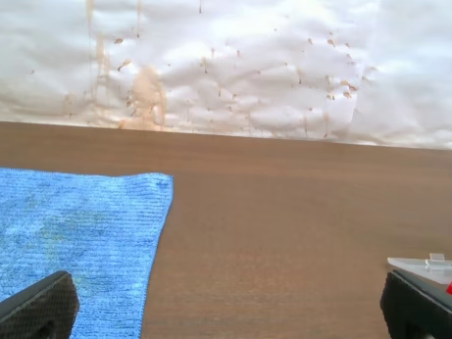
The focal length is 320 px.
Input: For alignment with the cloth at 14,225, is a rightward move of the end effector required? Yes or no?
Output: No.
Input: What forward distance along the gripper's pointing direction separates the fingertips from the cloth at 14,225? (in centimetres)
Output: 20.4 cm forward.
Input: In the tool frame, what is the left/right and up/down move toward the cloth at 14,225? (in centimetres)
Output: 24.7 cm left, 13.6 cm down.
